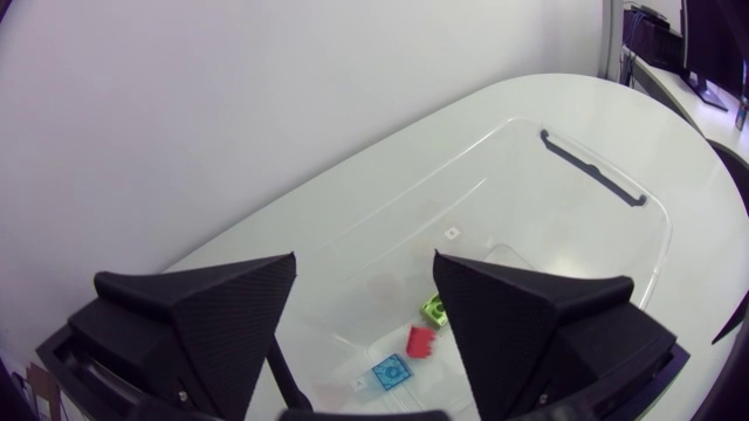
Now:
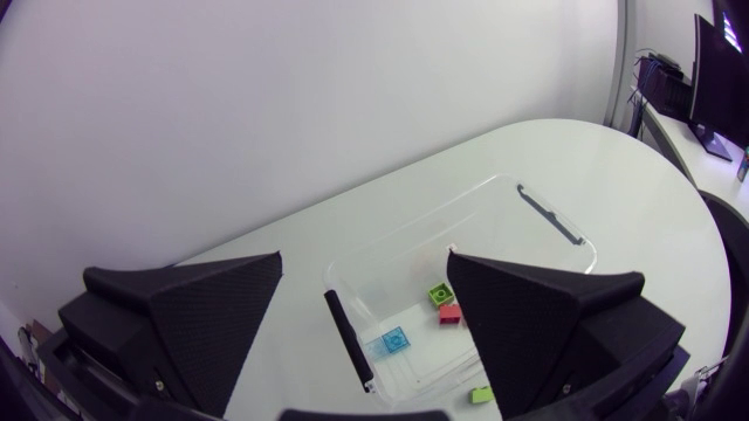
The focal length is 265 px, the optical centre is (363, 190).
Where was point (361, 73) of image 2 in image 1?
[309, 28]
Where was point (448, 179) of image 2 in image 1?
[435, 148]
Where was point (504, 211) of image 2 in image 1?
[523, 172]
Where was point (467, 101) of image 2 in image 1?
[446, 56]
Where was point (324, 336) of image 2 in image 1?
[297, 369]
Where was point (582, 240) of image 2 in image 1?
[645, 199]
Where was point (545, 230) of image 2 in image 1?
[588, 190]
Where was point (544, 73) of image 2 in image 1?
[528, 25]
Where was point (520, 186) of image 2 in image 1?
[544, 132]
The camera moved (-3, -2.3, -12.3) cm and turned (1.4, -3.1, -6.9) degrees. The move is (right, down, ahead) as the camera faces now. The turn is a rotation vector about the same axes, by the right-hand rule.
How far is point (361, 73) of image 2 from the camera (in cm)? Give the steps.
Same point in image 1: (309, 28)
Lens distortion: too large to triangulate
Estimated depth ≈ 49.8 cm
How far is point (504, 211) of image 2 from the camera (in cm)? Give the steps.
Same point in image 1: (523, 172)
Lens distortion: too large to triangulate
Estimated depth ≈ 35.1 cm
